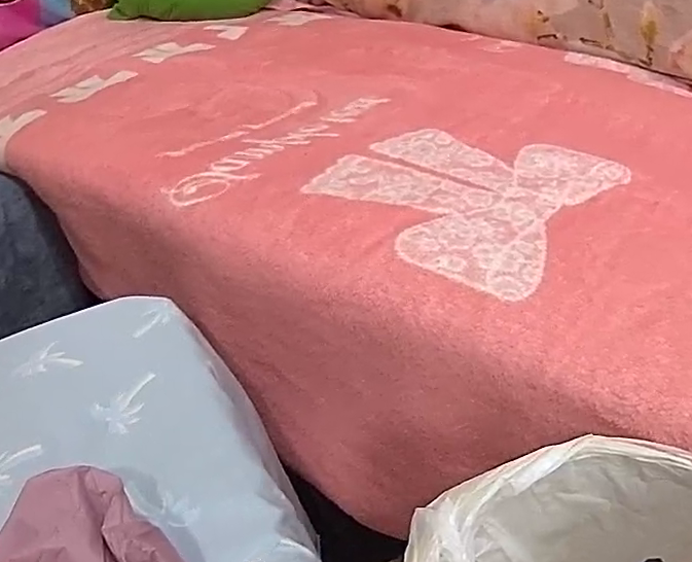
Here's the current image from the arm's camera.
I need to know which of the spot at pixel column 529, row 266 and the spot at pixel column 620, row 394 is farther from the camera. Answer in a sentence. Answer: The spot at pixel column 529, row 266 is deeper.
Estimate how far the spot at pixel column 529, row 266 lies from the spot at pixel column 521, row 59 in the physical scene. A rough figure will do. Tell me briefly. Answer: Around 54 cm.
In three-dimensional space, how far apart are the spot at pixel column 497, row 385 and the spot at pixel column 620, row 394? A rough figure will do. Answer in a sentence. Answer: That's roughly 8 cm.
